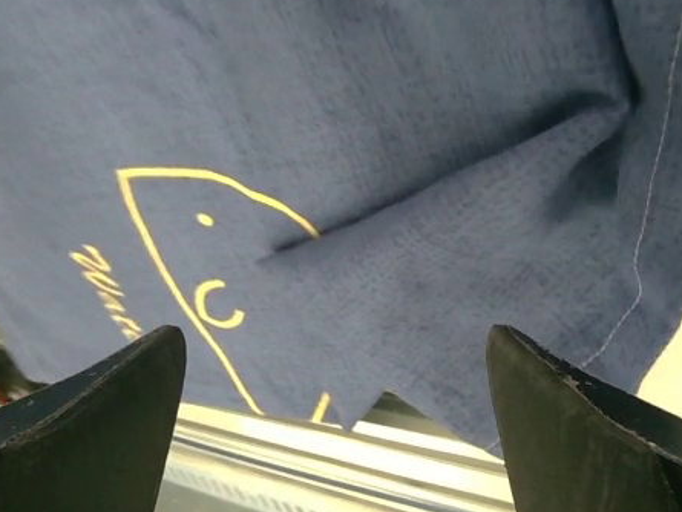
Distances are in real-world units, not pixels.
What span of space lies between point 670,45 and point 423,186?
86 mm

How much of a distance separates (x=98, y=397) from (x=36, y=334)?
0.386 meters

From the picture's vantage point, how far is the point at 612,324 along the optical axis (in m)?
0.200

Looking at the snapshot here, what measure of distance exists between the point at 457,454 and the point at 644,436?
224 millimetres

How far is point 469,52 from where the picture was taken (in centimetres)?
16.8

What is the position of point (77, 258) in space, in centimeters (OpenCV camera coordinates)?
(-15.0, 0.1, 34.2)

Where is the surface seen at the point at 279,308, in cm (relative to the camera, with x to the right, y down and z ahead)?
(-2.9, 2.5, 28.3)

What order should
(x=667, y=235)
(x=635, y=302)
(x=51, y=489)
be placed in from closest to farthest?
1. (x=51, y=489)
2. (x=667, y=235)
3. (x=635, y=302)

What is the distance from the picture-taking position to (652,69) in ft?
0.477

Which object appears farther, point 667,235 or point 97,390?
point 667,235

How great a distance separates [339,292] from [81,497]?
0.171 metres

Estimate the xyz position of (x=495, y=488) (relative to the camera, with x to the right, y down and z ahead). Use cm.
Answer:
(7.6, 11.5, 29.5)

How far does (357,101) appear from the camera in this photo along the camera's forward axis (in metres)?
0.195

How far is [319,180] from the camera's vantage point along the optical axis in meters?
0.223

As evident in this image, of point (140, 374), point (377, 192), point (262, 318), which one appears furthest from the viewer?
point (262, 318)

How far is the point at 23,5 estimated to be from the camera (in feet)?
0.787

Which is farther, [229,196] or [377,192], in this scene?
[229,196]

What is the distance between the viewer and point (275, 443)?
37.1cm

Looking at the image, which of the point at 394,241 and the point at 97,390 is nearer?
the point at 97,390

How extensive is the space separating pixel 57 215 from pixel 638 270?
284 millimetres

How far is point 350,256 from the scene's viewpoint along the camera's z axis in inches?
9.43

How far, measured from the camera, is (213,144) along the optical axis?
238mm

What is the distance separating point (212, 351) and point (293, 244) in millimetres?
115
